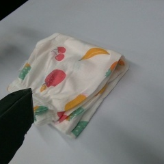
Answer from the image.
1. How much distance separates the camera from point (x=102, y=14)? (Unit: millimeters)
315 mm
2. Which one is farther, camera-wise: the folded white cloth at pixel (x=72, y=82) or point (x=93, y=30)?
Point (x=93, y=30)
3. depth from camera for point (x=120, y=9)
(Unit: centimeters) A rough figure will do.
30 cm
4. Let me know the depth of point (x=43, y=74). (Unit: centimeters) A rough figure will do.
23 cm
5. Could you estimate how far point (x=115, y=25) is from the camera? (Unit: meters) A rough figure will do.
0.28 m
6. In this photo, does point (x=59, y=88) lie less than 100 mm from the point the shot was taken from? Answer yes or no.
No
